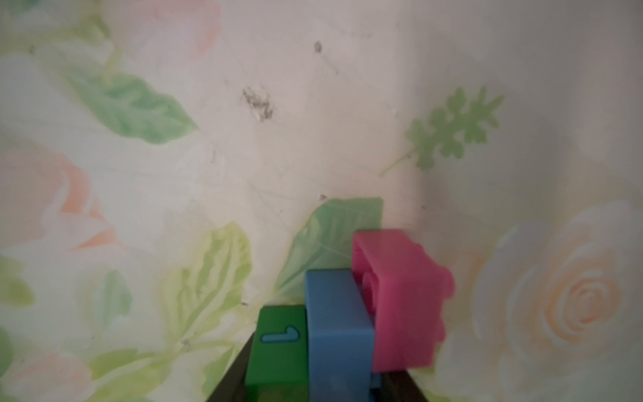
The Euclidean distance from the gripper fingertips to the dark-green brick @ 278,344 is 2.2 centimeters.
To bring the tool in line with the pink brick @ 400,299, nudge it right.
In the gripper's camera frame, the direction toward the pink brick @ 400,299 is up.
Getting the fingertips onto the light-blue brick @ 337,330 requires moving 0.6 centimeters to the right, 2.9 centimeters up and 1.9 centimeters back.
